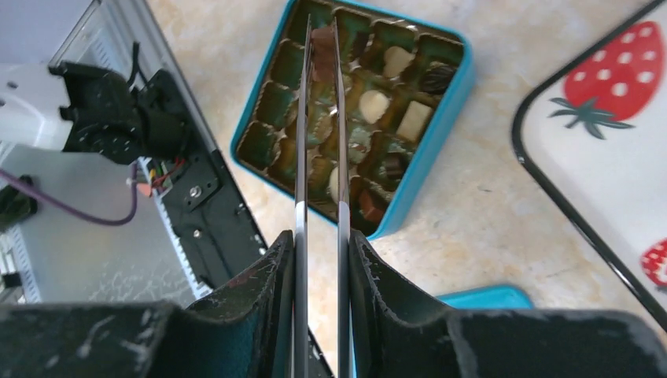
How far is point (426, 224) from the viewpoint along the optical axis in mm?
320

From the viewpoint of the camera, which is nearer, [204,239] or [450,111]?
[450,111]

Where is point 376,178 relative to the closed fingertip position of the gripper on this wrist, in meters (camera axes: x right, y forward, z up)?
(0.043, 0.163, 0.032)

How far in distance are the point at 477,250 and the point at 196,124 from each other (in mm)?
370

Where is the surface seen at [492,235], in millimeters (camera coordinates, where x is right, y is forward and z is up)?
(139, 296, -38)

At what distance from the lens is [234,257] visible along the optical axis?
1.362 feet

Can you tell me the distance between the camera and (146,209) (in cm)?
48.4

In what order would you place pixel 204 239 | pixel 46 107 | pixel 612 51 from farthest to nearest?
pixel 204 239
pixel 46 107
pixel 612 51

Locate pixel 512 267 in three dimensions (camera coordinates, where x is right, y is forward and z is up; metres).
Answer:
(0.153, 0.288, -0.065)

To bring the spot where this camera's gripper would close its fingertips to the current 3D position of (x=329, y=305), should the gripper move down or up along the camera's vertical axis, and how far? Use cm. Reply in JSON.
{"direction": "down", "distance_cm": 10.1}

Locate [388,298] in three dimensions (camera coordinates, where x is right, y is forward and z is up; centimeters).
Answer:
(1.3, 7.9, -2.5)

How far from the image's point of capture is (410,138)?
12.10 inches

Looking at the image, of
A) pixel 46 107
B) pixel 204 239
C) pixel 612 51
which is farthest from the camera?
pixel 204 239

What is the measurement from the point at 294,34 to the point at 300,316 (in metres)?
0.290

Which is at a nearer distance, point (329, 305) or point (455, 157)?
point (455, 157)

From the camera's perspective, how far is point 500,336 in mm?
33

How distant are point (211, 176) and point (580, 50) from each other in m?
0.395

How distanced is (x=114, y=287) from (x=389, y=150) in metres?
0.467

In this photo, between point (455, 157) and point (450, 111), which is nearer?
point (450, 111)

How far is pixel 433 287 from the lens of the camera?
0.316 meters

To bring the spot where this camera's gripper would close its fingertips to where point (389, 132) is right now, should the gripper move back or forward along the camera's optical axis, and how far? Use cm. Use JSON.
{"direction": "forward", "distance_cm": 16.4}

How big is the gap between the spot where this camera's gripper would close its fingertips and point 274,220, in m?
0.254

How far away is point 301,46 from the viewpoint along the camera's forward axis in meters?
0.335

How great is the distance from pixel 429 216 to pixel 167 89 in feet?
1.264

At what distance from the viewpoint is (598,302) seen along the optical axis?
0.860ft

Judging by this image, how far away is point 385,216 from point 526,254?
0.125 m

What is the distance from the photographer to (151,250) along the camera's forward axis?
47.7 cm
